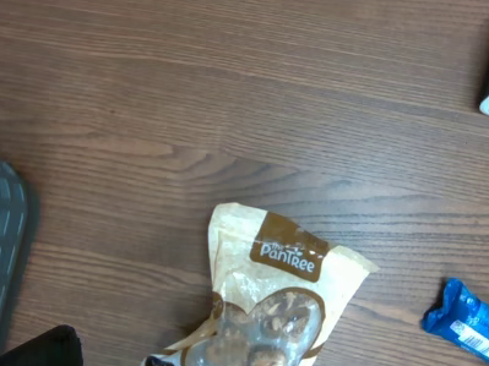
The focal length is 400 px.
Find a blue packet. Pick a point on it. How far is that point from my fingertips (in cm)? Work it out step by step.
Where the fingertips would meet: pixel (282, 350), depth ≈ 9.5 cm
Blue packet: pixel (465, 322), depth ≈ 37.8 cm
Forward = object depth - fingertip depth = 37.8 - 9.5 = 28.3 cm
Right of the fingertips ≈ 17.1 cm
Down from the fingertips ≈ 7.4 cm
Total distance = √(forward² + right² + down²) = √(28.3² + 17.1² + 7.4²) = 33.9 cm
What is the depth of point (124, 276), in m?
0.40
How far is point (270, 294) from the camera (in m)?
0.36
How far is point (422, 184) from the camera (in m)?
0.42
